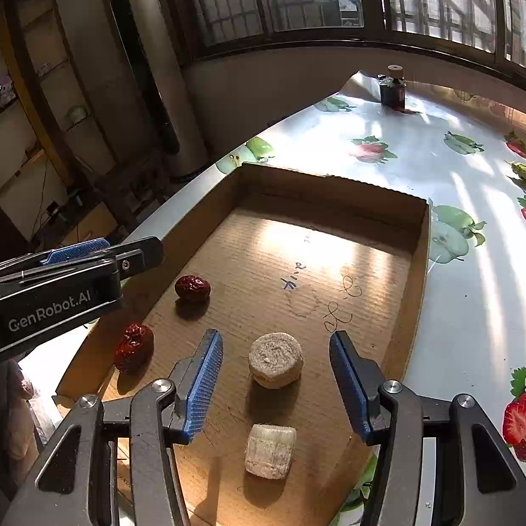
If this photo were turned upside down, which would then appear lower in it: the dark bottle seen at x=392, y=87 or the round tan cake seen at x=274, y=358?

the dark bottle

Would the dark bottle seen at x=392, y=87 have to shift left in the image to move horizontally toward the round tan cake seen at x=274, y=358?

yes

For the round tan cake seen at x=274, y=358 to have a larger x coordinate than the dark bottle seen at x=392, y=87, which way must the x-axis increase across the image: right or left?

left

